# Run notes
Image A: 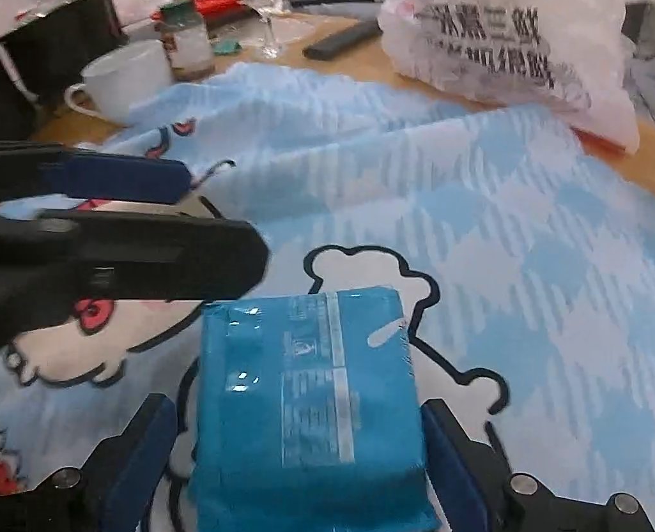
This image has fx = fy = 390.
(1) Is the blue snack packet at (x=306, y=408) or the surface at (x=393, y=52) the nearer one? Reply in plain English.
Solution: The nearer one is the blue snack packet at (x=306, y=408).
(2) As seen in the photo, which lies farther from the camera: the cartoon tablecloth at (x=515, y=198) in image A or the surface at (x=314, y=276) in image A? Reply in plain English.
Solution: The cartoon tablecloth at (x=515, y=198) in image A lies farther out.
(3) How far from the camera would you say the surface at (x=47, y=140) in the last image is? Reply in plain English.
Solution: About 33.8 centimetres.
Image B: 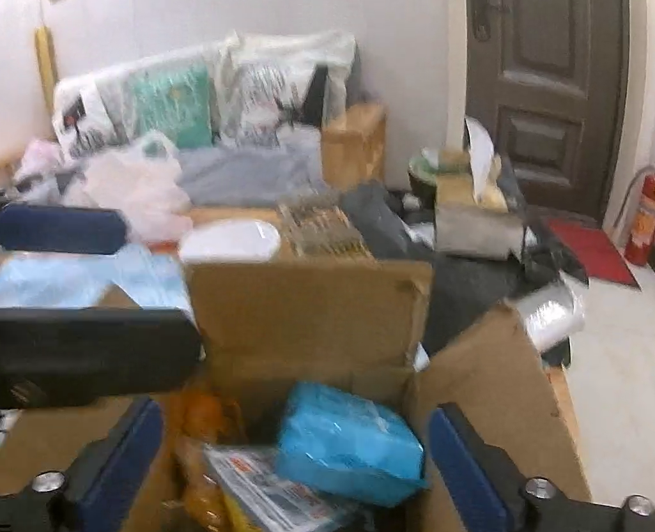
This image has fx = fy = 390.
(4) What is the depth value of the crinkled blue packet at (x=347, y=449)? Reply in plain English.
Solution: Somewhere near 16.9 centimetres.
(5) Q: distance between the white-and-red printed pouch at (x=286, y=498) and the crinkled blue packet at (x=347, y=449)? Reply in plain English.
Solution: About 3.7 centimetres apart.
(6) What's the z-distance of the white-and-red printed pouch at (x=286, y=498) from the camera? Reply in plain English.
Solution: It's about 16.1 centimetres away.
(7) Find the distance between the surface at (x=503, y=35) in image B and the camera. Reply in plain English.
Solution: Somewhere near 154.3 centimetres.
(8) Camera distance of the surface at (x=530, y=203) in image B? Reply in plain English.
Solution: I'd estimate 193.7 centimetres.
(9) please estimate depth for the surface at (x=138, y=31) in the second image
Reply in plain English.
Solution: Close to 165.7 centimetres.
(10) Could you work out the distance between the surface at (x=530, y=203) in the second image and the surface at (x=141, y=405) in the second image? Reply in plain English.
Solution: I'd say 221.9 centimetres.
